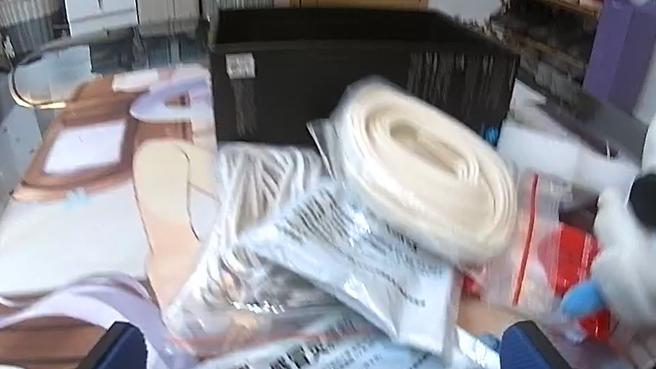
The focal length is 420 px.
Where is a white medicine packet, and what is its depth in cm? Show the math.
Position in the image: (325, 236)
Opposite edges: (282, 208), (456, 316)
Span in pixels = √((456 - 282)² + (316 - 208)²) = 205 px
True span ≈ 7.3 cm
Distance from the camera = focal length × true span / span in pixels = 420 × 7.3 / 205 = 15.0 cm
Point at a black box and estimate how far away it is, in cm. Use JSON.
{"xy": [283, 68], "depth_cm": 20.2}
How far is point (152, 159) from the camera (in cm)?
24.6
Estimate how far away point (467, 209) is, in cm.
15.4
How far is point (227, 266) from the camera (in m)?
0.149
